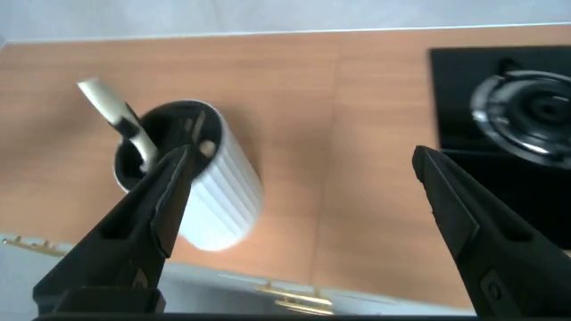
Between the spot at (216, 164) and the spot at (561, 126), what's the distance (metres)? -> Straight line: 0.598 metres.
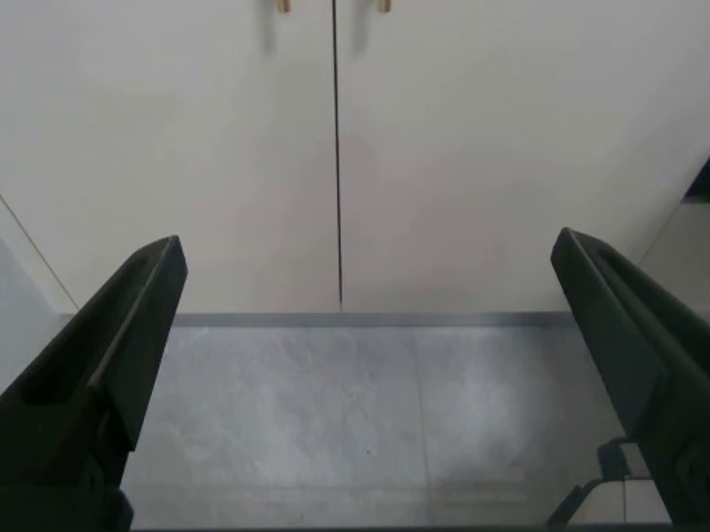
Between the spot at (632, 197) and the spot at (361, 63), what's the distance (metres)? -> Straight line: 0.371 metres.
